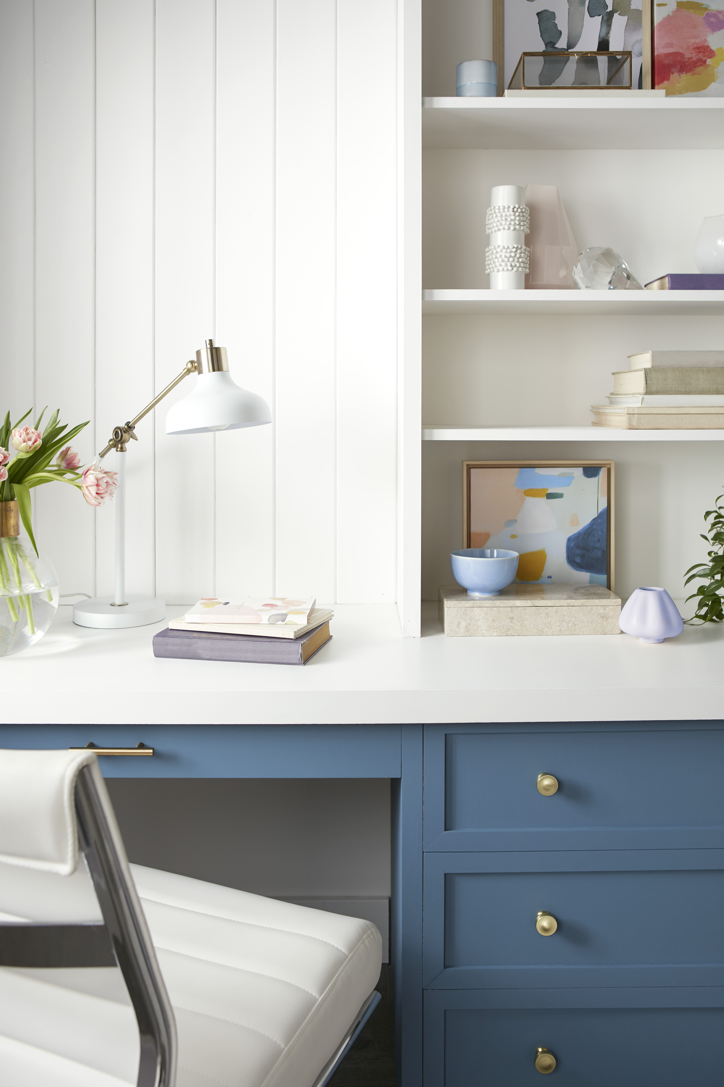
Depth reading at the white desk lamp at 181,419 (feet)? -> 5.6 ft
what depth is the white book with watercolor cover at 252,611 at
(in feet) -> 5.6 ft
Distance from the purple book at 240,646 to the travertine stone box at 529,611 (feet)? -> 1.5 ft
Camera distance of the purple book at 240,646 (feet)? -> 5.4 ft
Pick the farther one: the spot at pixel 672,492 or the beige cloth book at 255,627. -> the spot at pixel 672,492
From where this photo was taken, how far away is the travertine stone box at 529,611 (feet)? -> 5.8 ft
